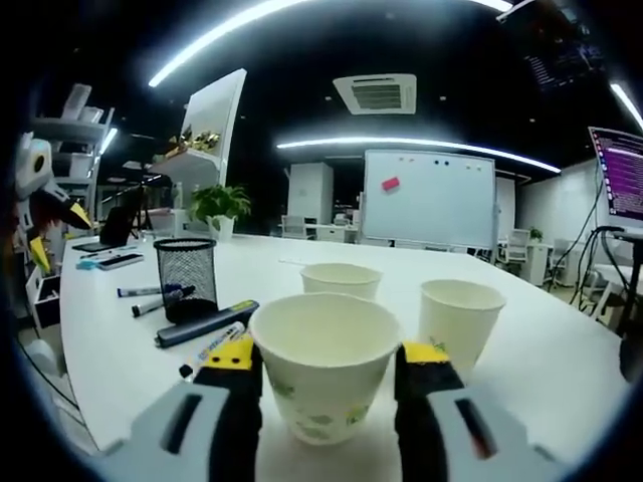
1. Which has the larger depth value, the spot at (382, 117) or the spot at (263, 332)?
the spot at (382, 117)
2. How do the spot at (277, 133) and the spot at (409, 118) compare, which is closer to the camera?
the spot at (409, 118)
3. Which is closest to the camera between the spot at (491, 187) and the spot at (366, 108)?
the spot at (491, 187)
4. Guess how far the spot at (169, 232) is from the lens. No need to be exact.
1.0 meters
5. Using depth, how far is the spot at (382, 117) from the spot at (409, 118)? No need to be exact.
0.5 meters
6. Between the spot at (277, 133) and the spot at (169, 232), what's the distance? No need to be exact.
3.6 meters
